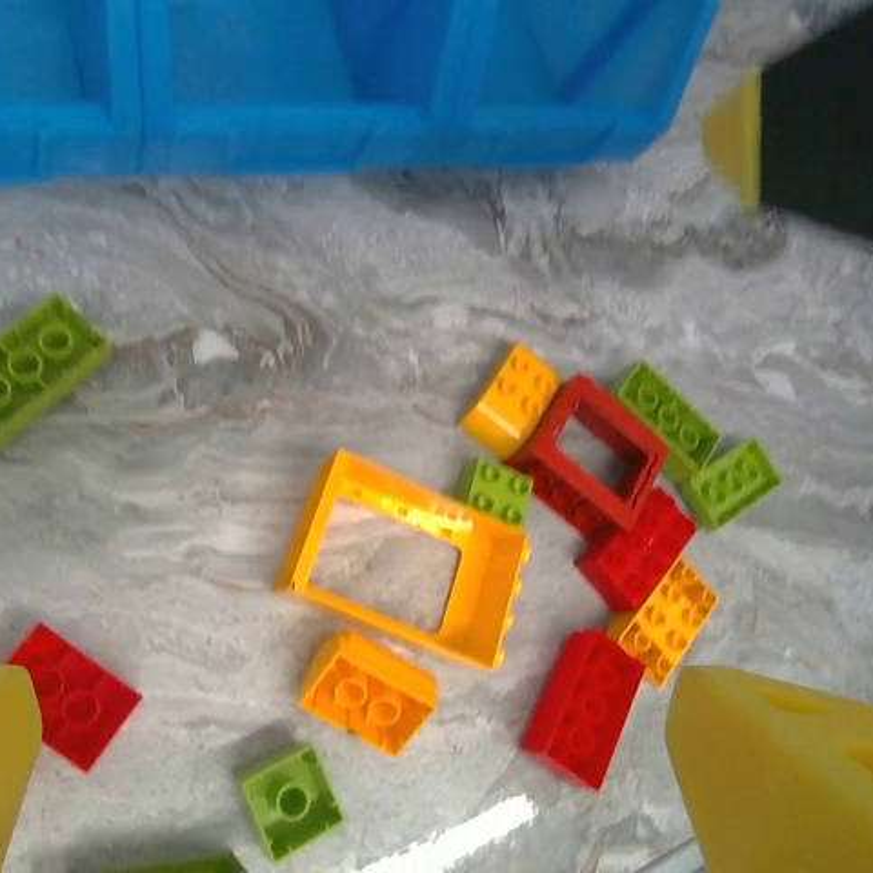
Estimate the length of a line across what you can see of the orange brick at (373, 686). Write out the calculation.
Real size ~ 3.7 cm
Opposite edges: (348, 732), (392, 653)
Size in the image = sqrt((392 - 348)**2 + (732 - 653)**2) = 90 px
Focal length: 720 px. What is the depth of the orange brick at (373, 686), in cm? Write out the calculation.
Distance = focal length * real size / size in the image = 720 * 3.7 / 90 = 29.6 cm
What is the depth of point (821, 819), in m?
0.064
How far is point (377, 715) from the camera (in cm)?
29.2
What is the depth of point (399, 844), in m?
0.299
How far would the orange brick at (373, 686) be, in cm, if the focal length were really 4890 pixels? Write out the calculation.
Distance = focal length * real size / size in the image = 4890 * 3.7 / 90 = 201.0 cm
